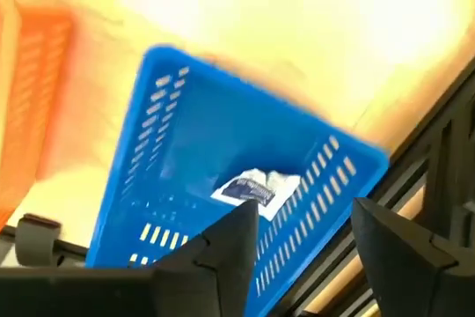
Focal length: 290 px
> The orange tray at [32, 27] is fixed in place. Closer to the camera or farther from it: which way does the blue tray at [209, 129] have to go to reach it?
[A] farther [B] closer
[B] closer
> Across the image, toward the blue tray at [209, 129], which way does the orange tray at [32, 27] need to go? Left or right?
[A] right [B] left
[A] right
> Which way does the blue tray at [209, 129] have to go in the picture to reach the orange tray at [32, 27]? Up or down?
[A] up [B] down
[A] up
